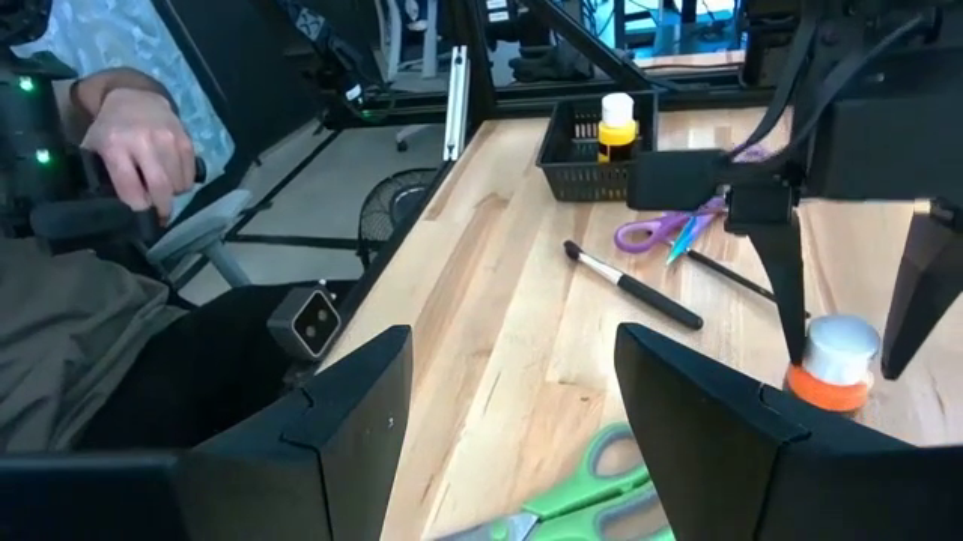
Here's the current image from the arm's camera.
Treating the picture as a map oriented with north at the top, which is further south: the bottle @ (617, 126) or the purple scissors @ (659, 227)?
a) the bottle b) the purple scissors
b
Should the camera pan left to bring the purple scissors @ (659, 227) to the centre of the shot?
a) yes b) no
b
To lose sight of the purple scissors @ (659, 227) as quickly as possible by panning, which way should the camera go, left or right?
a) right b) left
b
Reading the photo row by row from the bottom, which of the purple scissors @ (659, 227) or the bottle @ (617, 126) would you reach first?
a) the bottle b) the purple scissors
b
